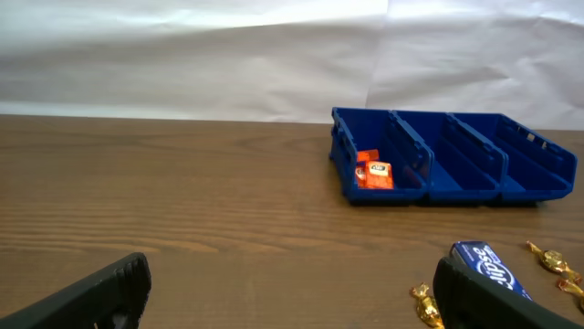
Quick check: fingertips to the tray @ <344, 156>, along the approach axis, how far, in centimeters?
31.0 cm
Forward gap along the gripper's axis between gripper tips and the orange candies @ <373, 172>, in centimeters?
30.0 cm
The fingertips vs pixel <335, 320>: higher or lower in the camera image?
higher
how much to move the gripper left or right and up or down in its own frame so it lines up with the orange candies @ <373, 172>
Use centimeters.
10.2 cm to the right, 11.8 cm down
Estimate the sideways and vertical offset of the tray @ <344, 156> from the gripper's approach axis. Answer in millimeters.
62 mm to the right, 101 mm down
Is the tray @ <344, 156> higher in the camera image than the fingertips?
yes
